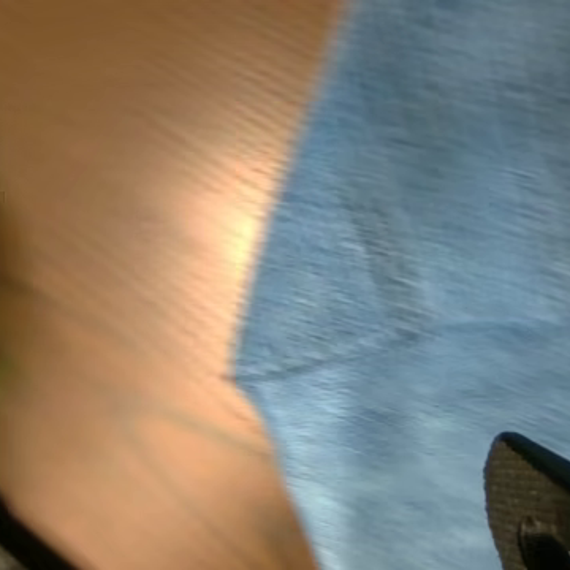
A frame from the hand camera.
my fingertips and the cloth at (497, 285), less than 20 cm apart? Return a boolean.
True
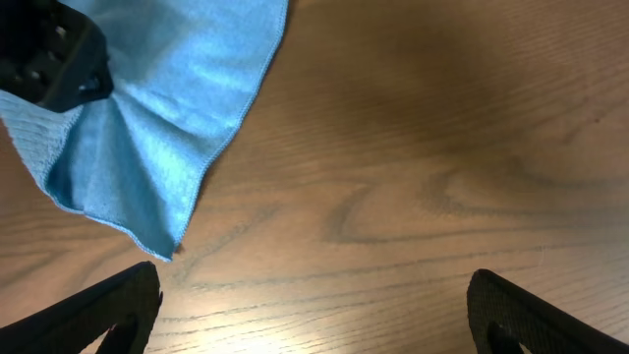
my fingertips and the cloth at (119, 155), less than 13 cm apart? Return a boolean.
False
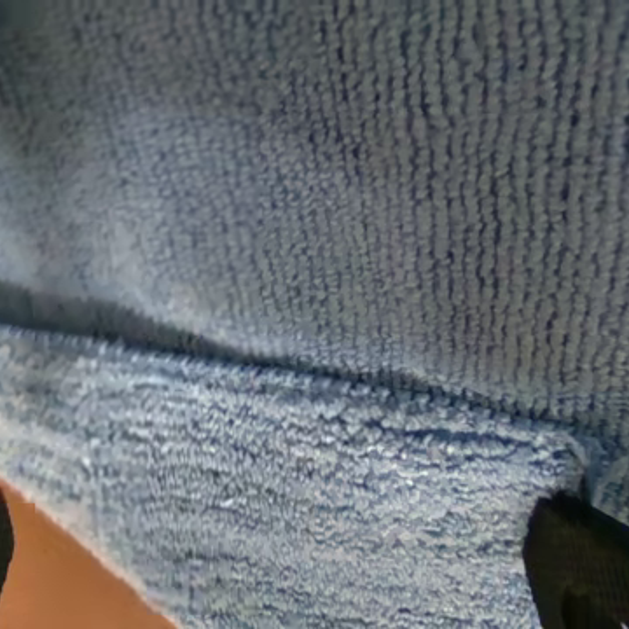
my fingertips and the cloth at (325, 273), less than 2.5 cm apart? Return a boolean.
False
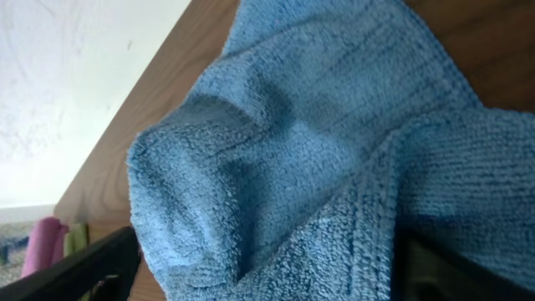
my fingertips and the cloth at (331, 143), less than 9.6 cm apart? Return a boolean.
True
